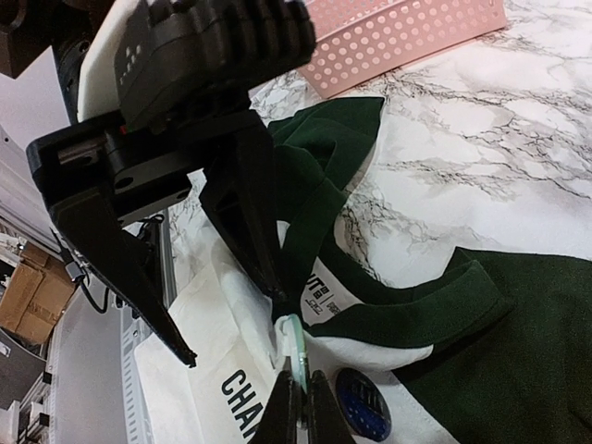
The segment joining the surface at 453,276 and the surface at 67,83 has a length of 24.1 cm.
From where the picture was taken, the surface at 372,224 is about 25.6 cm away.
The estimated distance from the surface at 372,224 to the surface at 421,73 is 20.2 cm.
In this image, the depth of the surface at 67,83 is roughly 11.6 cm.
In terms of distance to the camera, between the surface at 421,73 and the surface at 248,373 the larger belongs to the surface at 421,73.
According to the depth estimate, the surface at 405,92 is 31.9 cm from the camera.
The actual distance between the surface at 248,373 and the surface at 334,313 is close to 9.9 cm.
